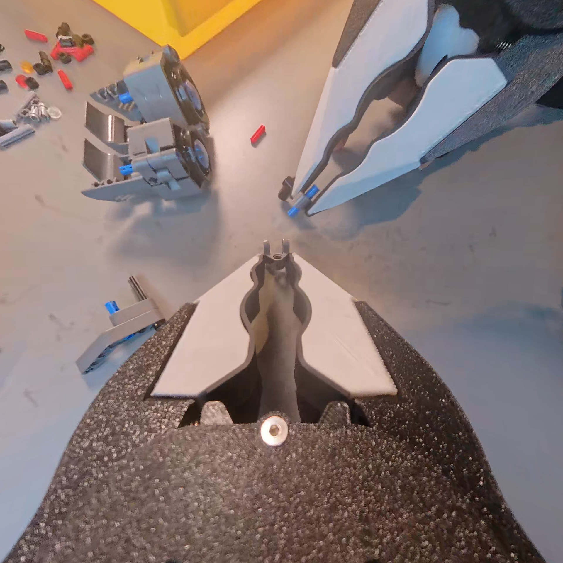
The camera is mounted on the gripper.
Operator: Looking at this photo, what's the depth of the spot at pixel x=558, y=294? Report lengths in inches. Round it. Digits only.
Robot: 6
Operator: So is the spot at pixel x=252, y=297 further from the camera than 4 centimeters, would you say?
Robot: Yep.
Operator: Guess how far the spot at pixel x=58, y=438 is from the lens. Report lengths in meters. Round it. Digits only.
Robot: 0.13
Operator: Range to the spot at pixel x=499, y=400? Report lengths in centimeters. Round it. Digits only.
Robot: 14
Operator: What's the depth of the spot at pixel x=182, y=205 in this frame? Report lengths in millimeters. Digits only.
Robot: 165
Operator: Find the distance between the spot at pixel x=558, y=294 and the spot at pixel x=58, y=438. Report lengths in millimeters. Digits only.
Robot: 317
